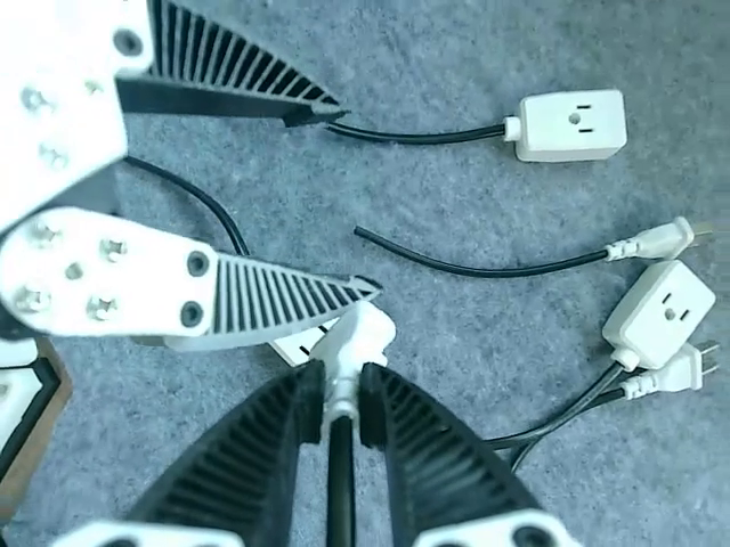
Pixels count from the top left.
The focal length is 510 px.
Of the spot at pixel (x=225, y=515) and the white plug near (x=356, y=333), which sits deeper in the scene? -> the white plug near (x=356, y=333)
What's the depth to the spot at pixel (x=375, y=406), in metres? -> 0.111 m
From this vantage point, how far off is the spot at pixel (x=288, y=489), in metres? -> 0.094 m
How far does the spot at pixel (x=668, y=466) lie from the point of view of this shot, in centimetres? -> 25.2 cm
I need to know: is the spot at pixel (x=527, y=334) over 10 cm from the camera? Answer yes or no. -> yes
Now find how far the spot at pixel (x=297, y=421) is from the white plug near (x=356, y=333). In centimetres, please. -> 3.3 cm
